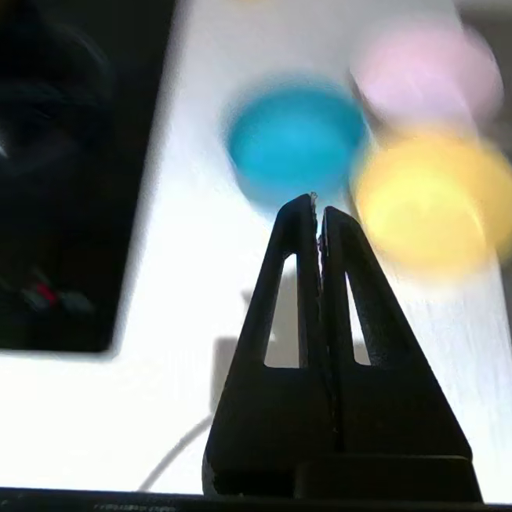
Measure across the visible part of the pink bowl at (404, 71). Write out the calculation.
True size ~ 13.0 cm
Endpoints: (352, 72), (499, 70)
Apparent size = sqrt((499 - 352)**2 + (72 - 70)**2) = 147 px
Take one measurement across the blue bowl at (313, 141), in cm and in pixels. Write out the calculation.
True size ~ 11.3 cm
Endpoints: (228, 148), (364, 137)
Apparent size = sqrt((364 - 228)**2 + (148 - 137)**2) = 136 px
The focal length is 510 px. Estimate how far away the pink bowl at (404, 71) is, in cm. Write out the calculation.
Depth = focal length * true size / apparent size = 510 * 13.0 / 147 = 45.1 cm
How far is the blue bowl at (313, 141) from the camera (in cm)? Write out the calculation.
Depth = focal length * true size / apparent size = 510 * 11.3 / 136 = 42.4 cm
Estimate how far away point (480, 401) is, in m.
0.344
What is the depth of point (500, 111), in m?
0.456
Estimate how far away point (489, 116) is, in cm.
45.4
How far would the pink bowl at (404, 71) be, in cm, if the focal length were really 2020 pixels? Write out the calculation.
Depth = focal length * true size / apparent size = 2020 * 13.0 / 147 = 178.6 cm
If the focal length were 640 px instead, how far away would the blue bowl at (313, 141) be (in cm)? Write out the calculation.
Depth = focal length * true size / apparent size = 640 * 11.3 / 136 = 53.2 cm
